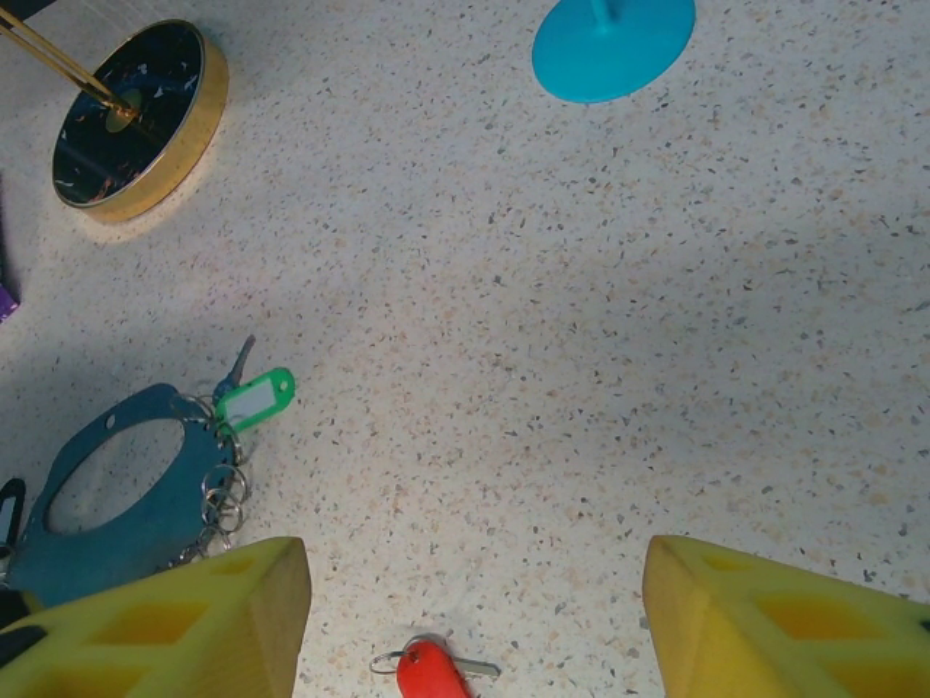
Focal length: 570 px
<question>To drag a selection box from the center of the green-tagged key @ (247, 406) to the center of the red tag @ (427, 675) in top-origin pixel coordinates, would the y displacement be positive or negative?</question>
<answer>positive</answer>
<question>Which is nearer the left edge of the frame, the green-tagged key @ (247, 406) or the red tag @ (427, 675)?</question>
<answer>the green-tagged key</answer>
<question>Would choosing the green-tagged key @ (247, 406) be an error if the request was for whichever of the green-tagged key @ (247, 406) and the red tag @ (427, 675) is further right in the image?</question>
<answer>yes</answer>
